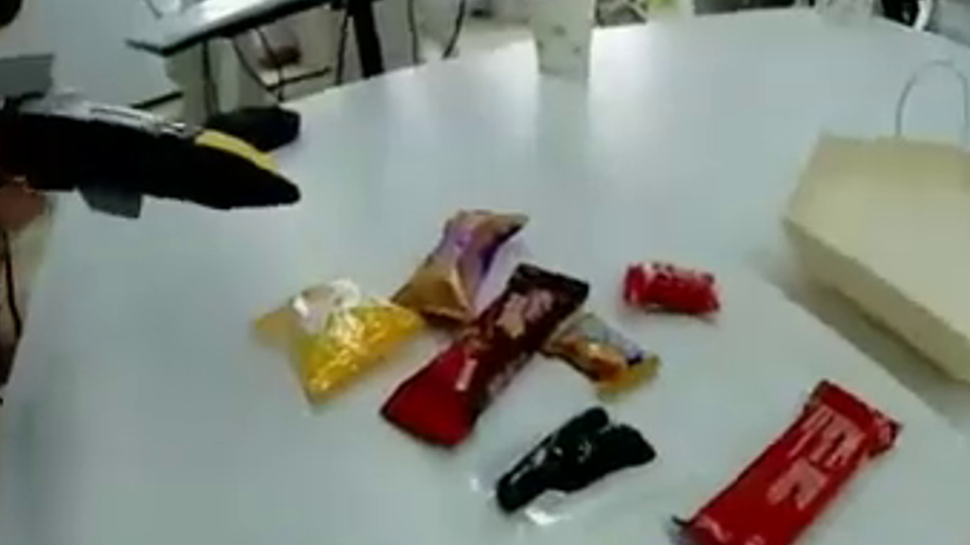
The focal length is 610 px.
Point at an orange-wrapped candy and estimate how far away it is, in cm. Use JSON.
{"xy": [340, 331], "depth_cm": 23.3}
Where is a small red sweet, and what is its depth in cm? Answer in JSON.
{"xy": [658, 288], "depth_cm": 24.9}
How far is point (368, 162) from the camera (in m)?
0.416
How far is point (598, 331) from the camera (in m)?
0.235
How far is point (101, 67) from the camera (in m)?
3.283
